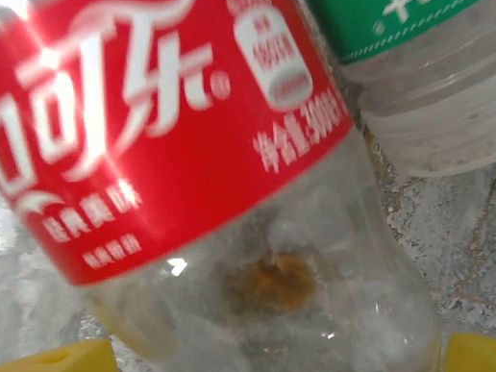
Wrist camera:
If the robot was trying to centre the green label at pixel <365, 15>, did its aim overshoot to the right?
No.

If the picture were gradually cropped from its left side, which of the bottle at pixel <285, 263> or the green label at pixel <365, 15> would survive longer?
The green label.

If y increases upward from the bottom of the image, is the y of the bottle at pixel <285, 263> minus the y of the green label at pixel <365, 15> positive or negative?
Negative.

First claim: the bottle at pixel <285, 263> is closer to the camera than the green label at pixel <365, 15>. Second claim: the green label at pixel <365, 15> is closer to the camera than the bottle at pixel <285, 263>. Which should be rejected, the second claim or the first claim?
The first claim.

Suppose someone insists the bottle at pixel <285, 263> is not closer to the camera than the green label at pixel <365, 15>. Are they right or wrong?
Right.

